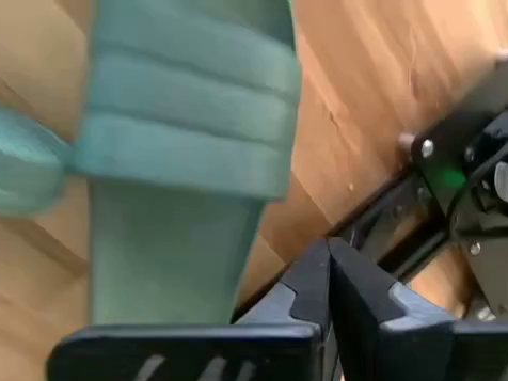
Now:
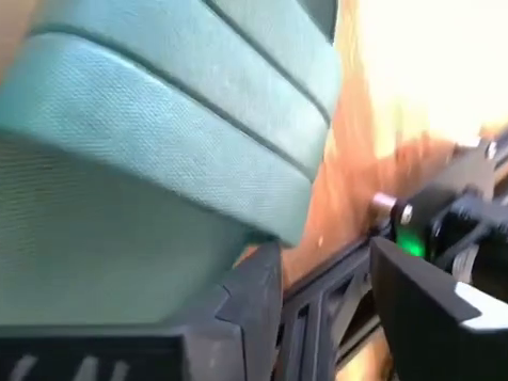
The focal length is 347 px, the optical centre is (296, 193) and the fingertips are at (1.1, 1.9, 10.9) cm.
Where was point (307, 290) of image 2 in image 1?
[346, 230]
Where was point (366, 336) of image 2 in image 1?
[428, 254]
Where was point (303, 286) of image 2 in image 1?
[343, 227]
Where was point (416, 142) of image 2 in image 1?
[438, 71]
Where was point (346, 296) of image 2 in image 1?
[371, 232]
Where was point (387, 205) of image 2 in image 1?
[410, 143]
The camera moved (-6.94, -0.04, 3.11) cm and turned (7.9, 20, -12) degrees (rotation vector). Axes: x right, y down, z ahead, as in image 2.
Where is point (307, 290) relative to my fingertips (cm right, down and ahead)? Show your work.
Same point in image 1: (346, 230)
Lens distortion: small
Without the rotation = (346, 230) rotated by (-7.9, -20, 12) degrees = (209, 278)
Parallax in x = 209 - 307 = -98 px
Pixels from centre = 209 - 296 = -87 px
Depth = (focal length × move right - pixels from centre × move ahead) / parallax = (347 × (-6.94) - (-87) × 3.11) / (-98) = (-2408.18 - (-270.57)) / (-98) = -2137.61 / (-98) = 21.8 cm
Right of the camera = (x - centre x) × depth / focal length = (307 - 296) × 21.8 / 347 = 0.7 cm
Down from the camera = (y - centre y) × depth / focal length = (290 - 193) × 21.8 / 347 = 6.1 cm
From the fingertips = (right, down, depth) - fingertips = (0.7, 6.1, 21.8) - (1.1, 1.9, 10.9) = (-0.4, 4.2, 10.9) cm
Between the fingers? no
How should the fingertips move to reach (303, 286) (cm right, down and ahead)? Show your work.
Same point in image 1: (343, 227)
Lens distortion: small
Without the rotation = (343, 227) rotated by (-7.9, -20, 12) degrees = (207, 274)
Parallax in x = 207 - 303 = -96 px
Pixels from centre = 207 - 296 = -89 px
Depth = (focal length × move right - pixels from centre × move ahead) / parallax = (347 × (-6.94) - (-89) × 3.11) / (-96) = (-2408.18 - (-276.79)) / (-96) = -2131.39 / (-96) = 22.2 cm
Right of the camera = (x - centre x) × depth / focal length = (303 - 296) × 22.2 / 347 = 0.4 cm
Down from the camera = (y - centre y) × depth / focal length = (286 - 193) × 22.2 / 347 = 5.9 cm
From the fingertips = (right, down, depth) - fingertips = (0.4, 5.9, 22.2) - (1.1, 1.9, 10.9) = (-0.7, 4.0, 11.3) cm
Between the fingers? no
